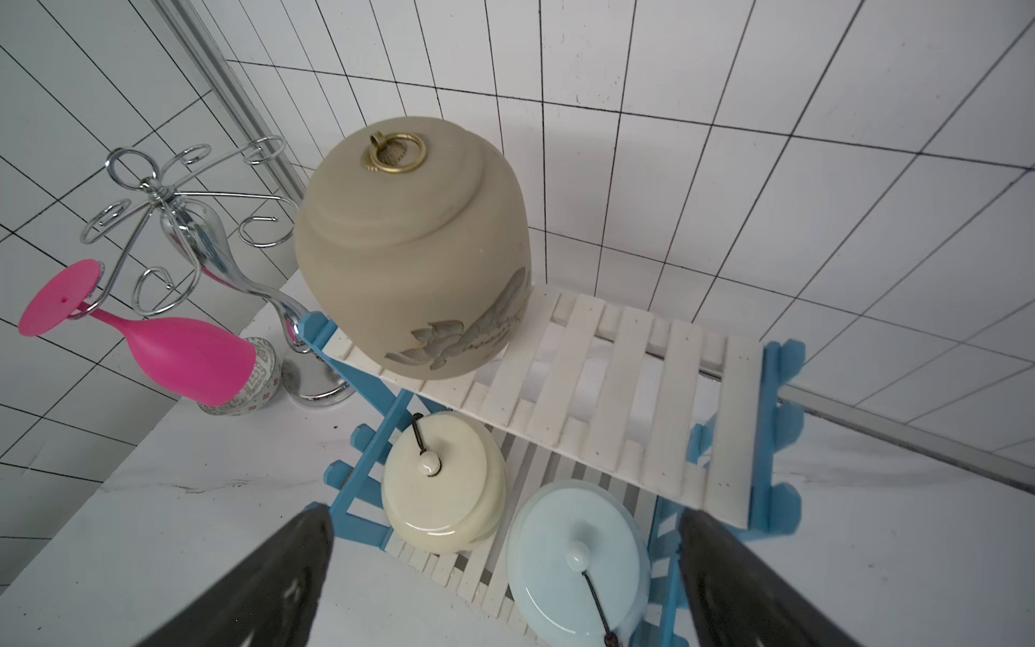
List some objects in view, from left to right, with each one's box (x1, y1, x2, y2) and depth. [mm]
1. pink wine glass: [18, 259, 257, 407]; 408 mm
2. beige ceramic jar: [295, 117, 530, 380]; 150 mm
3. white and blue shelf: [302, 286, 804, 647]; 203 mm
4. cream ceramic jar: [382, 411, 507, 554]; 335 mm
5. light blue ceramic jar: [507, 480, 650, 647]; 304 mm

